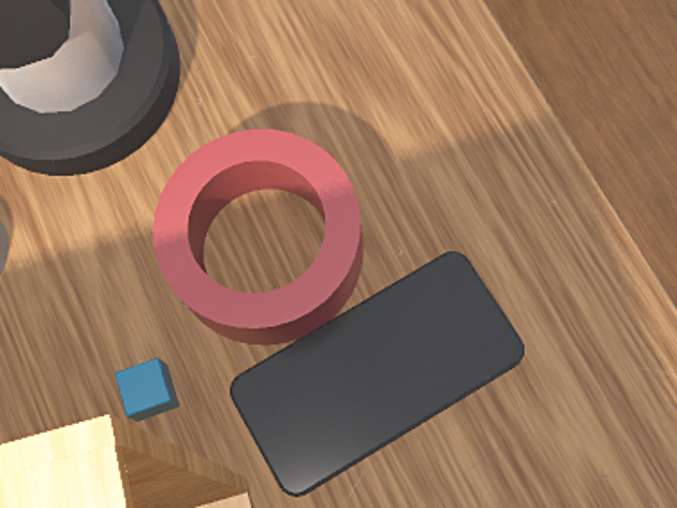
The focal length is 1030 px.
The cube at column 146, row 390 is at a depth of five hundred sixty-one millimetres.
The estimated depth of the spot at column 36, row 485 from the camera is two hundred ninety-nine millimetres.
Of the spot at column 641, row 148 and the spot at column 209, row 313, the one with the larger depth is the spot at column 641, row 148.
